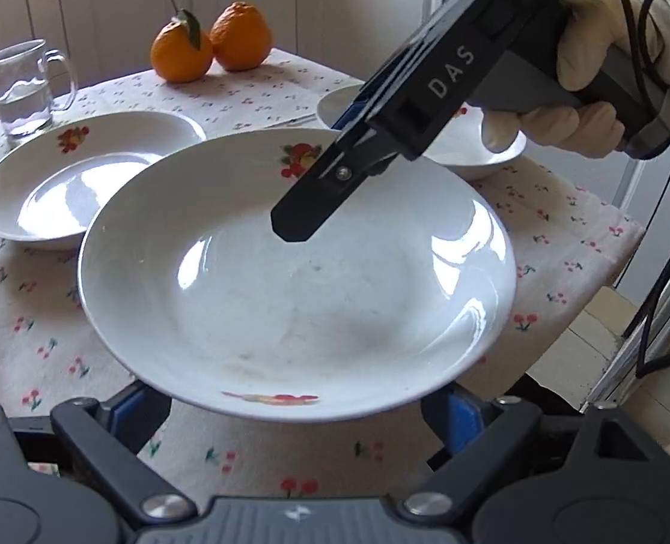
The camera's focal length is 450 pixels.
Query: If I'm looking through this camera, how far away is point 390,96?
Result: Roughly 12.2 cm.
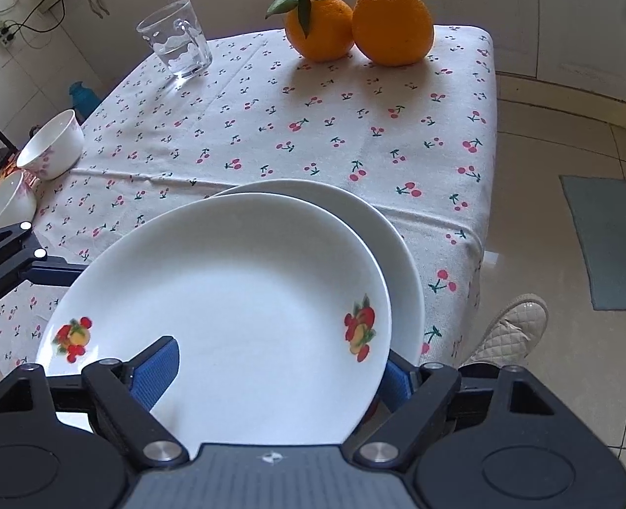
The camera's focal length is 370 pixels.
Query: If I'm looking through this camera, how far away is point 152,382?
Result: Roughly 10.3 cm.
